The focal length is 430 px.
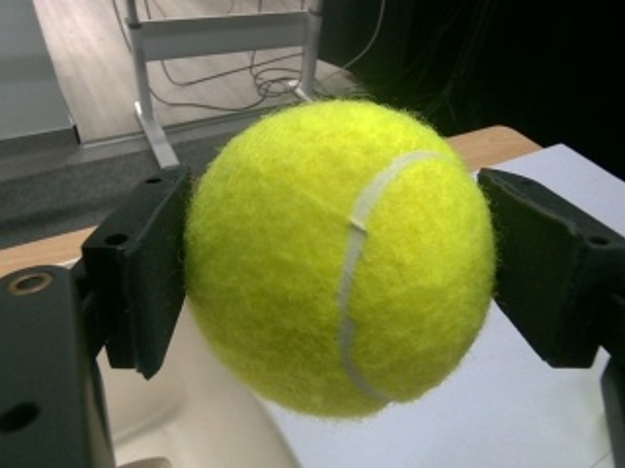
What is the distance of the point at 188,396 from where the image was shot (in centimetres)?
28.0

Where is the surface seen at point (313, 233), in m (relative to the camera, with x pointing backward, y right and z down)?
(-0.077, 0.000, 0.000)

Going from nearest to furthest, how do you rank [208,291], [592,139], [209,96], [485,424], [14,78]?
[208,291]
[485,424]
[592,139]
[14,78]
[209,96]

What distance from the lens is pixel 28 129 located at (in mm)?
1530

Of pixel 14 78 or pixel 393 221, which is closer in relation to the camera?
pixel 393 221

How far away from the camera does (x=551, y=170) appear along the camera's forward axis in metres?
0.59

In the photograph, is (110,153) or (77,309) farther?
(110,153)

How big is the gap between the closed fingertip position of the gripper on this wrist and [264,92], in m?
2.17

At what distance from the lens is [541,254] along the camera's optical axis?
0.09 metres

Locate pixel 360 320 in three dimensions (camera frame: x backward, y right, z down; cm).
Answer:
(-7.8, 0.9, 1.6)

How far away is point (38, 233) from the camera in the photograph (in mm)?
1297

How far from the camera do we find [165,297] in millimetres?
88

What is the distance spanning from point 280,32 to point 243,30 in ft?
0.60

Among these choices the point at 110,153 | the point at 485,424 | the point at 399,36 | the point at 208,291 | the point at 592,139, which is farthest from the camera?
the point at 399,36

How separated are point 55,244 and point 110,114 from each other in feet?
5.39

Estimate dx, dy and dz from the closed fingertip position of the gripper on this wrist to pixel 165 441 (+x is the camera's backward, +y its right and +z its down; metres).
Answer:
(-0.165, -0.099, 0.140)

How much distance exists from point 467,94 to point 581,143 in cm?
44.3

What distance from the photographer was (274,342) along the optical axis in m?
0.08

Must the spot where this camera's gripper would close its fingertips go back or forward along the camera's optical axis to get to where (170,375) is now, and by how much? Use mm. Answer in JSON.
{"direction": "forward", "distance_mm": 163}

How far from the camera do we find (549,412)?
325mm

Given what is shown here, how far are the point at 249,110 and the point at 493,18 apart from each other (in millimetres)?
1084

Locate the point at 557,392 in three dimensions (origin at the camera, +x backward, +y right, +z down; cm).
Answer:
(-33.8, 19.5, 12.7)

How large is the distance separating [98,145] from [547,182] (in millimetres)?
1621

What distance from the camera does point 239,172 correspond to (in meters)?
0.09

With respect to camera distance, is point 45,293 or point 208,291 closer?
point 45,293

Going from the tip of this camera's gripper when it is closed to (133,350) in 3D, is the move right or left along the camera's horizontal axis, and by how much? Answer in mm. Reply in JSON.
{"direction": "left", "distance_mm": 38}

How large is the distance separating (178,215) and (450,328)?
0.210 feet
